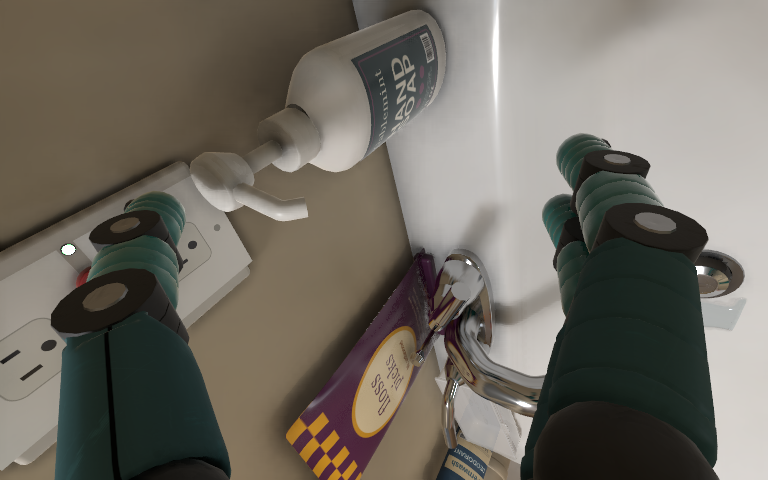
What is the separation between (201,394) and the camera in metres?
0.064

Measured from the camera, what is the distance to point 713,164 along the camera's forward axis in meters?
0.265

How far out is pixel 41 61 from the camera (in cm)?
13.0

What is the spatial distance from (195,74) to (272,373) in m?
0.191

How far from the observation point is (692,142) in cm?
25.9

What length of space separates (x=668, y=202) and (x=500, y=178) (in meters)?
0.154

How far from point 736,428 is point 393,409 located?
0.372m

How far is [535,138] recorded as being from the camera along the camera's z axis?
0.264 metres

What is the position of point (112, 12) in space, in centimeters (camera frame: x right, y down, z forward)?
(-11.2, -9.4, 14.4)

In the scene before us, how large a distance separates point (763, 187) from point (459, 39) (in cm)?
25.3

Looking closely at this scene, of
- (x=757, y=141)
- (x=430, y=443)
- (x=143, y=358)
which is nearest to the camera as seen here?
(x=143, y=358)

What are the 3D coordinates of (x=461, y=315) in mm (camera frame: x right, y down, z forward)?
(80, 78, 362)

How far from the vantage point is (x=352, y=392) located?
0.287 m

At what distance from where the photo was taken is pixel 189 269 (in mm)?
179

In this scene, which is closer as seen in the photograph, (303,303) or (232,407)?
(232,407)

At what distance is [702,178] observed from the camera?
0.905ft

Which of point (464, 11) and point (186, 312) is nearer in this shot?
point (186, 312)

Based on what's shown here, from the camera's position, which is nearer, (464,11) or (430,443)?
(464,11)

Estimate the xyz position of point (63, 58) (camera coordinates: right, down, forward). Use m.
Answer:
(-0.123, -0.070, 0.134)

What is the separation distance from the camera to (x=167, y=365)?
0.208 feet

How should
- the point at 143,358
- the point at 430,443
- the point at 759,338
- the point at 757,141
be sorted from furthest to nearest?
the point at 430,443 → the point at 759,338 → the point at 757,141 → the point at 143,358

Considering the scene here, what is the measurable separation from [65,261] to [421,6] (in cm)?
24.2

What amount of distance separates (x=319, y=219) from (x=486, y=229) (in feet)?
0.494
